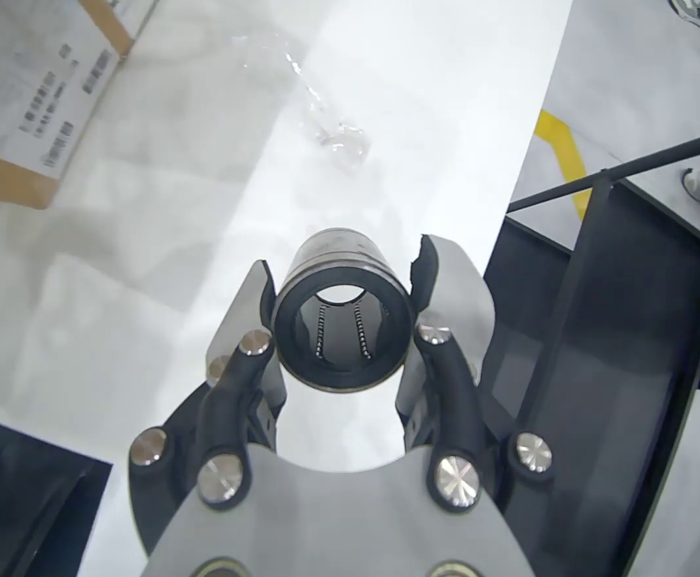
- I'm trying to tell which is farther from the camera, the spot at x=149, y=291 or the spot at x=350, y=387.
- The spot at x=149, y=291
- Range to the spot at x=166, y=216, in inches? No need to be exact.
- Approx. 9 in
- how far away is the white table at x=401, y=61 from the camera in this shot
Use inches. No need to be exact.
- Approx. 10 in
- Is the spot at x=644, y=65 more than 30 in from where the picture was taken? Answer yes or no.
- Yes
